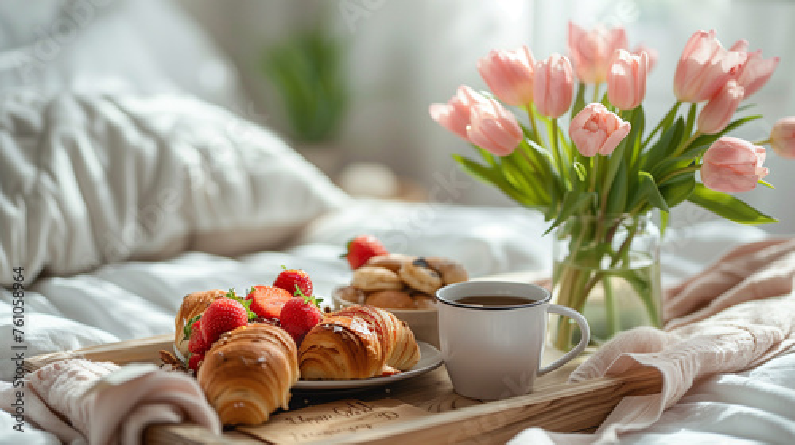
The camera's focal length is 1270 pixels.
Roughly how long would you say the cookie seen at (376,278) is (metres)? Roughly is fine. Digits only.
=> 0.04
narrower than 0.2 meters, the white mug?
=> Yes
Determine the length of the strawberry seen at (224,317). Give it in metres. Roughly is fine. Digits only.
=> 0.04
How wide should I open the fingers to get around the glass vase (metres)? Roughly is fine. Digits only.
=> 0.11
